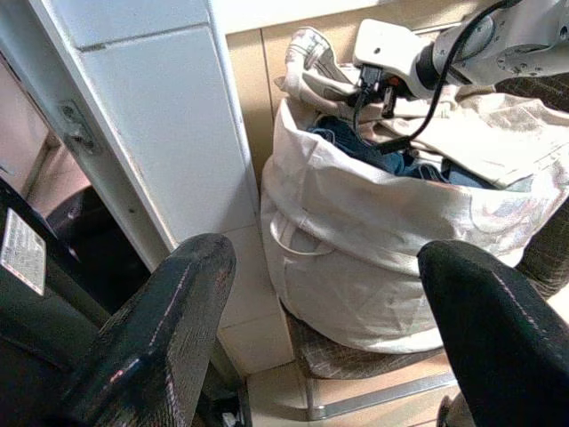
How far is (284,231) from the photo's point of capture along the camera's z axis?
41.0 cm

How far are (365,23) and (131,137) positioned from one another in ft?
0.852

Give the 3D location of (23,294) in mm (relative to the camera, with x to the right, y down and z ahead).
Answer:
(-199, 60, 271)

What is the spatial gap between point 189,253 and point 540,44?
0.310 meters

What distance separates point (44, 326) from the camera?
0.925 ft

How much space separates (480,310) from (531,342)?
0.044ft

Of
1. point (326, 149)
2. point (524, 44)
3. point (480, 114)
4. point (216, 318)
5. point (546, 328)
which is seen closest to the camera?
point (546, 328)

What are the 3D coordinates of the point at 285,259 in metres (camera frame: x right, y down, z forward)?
(-0.002, 0.053, 0.422)

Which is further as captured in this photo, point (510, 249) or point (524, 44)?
point (510, 249)

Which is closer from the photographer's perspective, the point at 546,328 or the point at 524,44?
the point at 546,328

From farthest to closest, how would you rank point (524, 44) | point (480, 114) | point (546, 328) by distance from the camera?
point (480, 114) → point (524, 44) → point (546, 328)

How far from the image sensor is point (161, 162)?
1.297ft

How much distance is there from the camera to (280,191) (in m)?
0.406

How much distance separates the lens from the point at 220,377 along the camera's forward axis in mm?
818

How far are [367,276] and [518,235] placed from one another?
17.4 centimetres

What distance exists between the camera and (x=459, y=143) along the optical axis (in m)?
0.450

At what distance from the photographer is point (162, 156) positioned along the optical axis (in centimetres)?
39.0

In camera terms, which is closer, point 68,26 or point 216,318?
point 216,318

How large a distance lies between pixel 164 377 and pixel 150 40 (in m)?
0.319

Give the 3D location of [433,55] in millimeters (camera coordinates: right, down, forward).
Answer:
(139, -151, 343)

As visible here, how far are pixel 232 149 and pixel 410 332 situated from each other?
1.069 ft

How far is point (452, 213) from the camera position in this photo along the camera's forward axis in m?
0.344

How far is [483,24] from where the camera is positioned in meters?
0.303
